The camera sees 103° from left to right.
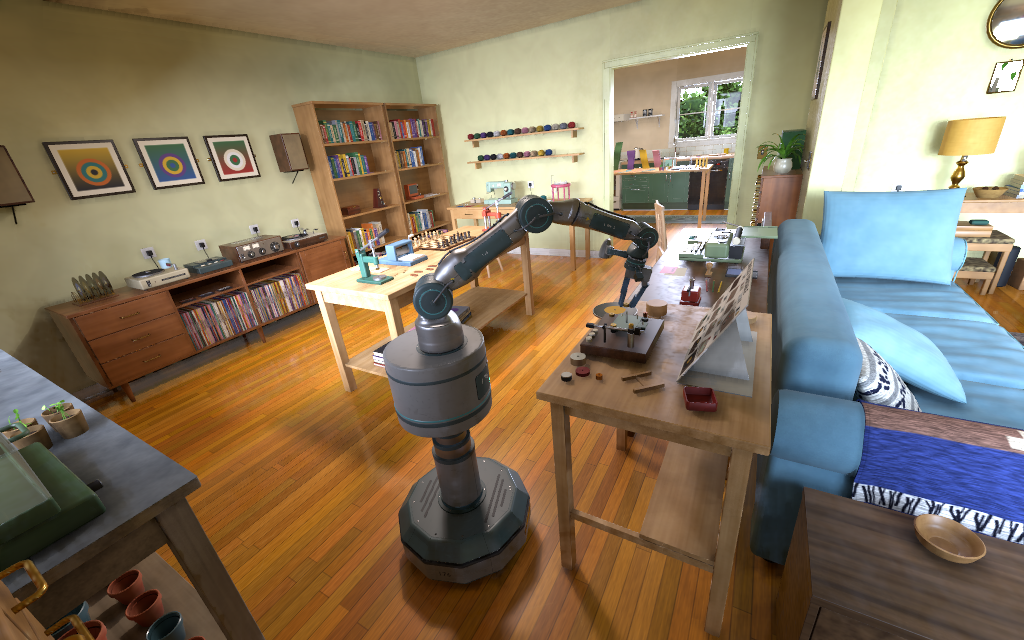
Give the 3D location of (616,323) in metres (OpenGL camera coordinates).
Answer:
(0.374, -0.013, -1.462)

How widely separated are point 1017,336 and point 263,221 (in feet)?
19.794

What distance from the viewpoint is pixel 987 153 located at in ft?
9.985

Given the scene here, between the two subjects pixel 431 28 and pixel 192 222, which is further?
pixel 431 28

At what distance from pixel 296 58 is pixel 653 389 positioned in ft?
15.890

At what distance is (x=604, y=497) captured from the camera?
1821 mm

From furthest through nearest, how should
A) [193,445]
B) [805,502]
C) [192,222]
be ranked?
[192,222] > [193,445] > [805,502]

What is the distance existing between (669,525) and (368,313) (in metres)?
3.602

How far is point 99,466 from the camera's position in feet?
3.273

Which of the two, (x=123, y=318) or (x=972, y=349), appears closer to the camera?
(x=972, y=349)

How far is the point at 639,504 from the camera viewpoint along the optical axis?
5.806 ft

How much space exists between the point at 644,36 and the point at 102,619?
5404 mm

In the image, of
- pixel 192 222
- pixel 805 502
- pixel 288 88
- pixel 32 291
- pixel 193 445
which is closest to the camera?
pixel 805 502

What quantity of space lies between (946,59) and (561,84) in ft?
10.707

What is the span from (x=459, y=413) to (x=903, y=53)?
15.022 feet

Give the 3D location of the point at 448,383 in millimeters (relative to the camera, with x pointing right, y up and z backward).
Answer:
(-196, -196, -1263)

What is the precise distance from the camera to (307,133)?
4160 millimetres

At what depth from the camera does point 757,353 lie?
129.7cm

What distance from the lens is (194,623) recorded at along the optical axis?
1.241m

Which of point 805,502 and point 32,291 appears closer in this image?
point 805,502

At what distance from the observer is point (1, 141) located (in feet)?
8.550

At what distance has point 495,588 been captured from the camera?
1.496m

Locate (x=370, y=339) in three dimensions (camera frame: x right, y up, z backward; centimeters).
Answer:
(-125.5, -17.3, -362.3)
